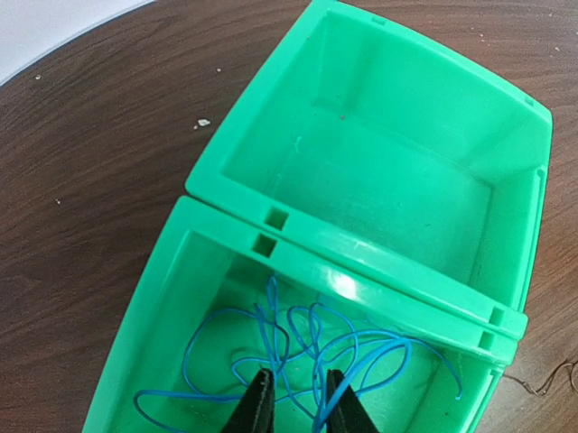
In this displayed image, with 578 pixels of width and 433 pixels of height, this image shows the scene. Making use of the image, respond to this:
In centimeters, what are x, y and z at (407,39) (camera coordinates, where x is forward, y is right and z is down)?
(12.1, 5.4, -9.0)

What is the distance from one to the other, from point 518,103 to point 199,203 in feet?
0.52

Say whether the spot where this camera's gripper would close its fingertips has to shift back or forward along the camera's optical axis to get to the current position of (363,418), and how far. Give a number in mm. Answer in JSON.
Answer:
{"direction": "back", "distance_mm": 30}

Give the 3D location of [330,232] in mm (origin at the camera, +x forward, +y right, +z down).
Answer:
(99, 11, 2)

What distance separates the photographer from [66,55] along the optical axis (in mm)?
213

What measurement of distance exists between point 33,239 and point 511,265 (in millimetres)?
326

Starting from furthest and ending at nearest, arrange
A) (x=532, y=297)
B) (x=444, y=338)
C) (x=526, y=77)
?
(x=526, y=77) > (x=532, y=297) > (x=444, y=338)

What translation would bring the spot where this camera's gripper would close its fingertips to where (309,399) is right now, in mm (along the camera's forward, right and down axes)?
(64, 6, 48)

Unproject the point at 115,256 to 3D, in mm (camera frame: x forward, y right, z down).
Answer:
(174, -119, 20)

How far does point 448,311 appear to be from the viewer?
0.10m

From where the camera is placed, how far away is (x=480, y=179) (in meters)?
0.19

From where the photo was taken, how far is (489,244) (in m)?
0.17

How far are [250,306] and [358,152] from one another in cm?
11.6

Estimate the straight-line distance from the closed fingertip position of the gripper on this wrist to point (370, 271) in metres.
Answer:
0.04

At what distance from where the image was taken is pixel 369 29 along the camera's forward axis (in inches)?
4.92

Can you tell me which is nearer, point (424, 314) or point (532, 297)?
point (424, 314)

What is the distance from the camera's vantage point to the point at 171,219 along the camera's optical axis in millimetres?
99

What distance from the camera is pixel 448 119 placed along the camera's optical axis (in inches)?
6.14

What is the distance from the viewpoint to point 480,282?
0.16 metres

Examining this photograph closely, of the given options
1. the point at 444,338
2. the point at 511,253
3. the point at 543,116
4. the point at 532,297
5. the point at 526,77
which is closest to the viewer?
the point at 444,338

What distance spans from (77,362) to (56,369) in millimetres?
24

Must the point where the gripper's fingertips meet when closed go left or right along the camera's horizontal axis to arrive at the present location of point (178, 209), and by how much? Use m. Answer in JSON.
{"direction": "left", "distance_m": 0.042}

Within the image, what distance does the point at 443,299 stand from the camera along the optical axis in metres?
0.09

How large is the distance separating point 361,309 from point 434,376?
111mm

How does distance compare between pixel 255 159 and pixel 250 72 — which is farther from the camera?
pixel 250 72

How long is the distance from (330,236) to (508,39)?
323mm

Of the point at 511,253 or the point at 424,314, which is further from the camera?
the point at 511,253
